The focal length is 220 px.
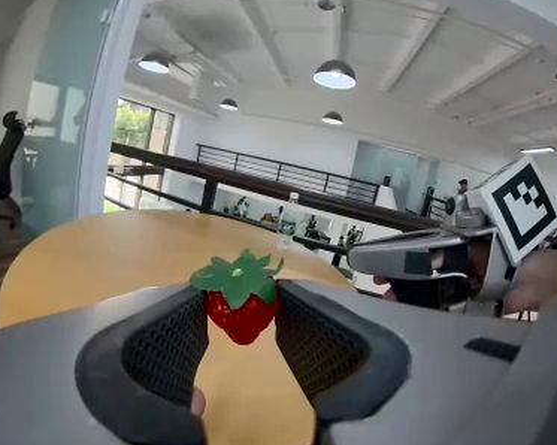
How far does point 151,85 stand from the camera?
13.484 ft

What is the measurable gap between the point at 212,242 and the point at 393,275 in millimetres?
712

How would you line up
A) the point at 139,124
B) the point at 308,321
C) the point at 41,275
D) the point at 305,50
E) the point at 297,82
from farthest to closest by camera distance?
the point at 297,82 > the point at 139,124 > the point at 305,50 > the point at 41,275 > the point at 308,321

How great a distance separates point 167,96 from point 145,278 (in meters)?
5.924

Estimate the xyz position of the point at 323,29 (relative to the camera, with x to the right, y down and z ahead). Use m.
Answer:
(0.976, -3.475, 3.209)

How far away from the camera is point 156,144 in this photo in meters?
5.680

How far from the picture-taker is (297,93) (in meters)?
5.836

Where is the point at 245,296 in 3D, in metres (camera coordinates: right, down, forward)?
(-0.015, 0.035, 0.106)

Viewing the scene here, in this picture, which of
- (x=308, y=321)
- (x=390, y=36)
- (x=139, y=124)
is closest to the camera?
(x=308, y=321)

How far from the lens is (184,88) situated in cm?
509.5

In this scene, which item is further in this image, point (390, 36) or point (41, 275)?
point (390, 36)

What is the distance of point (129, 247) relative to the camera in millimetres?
612

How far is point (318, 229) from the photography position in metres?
6.823

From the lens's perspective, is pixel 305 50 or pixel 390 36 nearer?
pixel 390 36

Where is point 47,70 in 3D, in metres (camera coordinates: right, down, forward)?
(-1.648, -1.006, 0.851)

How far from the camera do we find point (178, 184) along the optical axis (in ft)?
20.771

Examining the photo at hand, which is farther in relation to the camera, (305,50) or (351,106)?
(351,106)

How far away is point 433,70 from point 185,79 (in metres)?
5.732

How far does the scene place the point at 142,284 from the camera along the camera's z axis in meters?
0.488

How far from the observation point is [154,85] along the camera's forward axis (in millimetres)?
4178

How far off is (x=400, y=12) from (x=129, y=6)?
376.4cm

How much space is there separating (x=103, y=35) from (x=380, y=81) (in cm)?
628.5

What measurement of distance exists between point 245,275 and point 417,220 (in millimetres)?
1082
